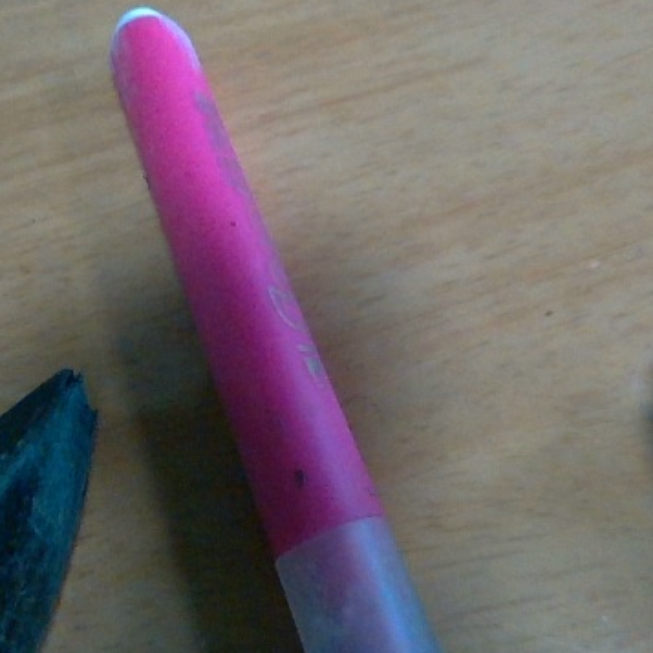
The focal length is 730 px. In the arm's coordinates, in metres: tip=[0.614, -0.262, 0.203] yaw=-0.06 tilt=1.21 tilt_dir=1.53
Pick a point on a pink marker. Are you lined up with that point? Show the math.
Pink marker: pixel (255, 337)
Spot straight below the gripper: (379, 416)
Gap right in the image: about -0.017 m
Gap up in the image: about 0.003 m
Image right, in the arm's axes = (cos(yaw), sin(yaw)) = (cos(-0.06), sin(-0.06)) = (0.998, -0.060)
Image up, in the arm's axes = (-sin(yaw), cos(yaw)) = (0.060, 0.998)
Move = gap right * image right + gap up * image up = -0.017 * (0.998, -0.060) + 0.003 * (0.060, 0.998) = (-0.017, 0.004) m
Goal = tip + move = (0.614, -0.262) + (-0.017, 0.004) = (0.597, -0.258) m
Distance to move = sqrt((-0.017)^2 + 0.004^2) = 0.017 m
Lined up (within 0.02 m)? 0.017 < 0.02, so yes
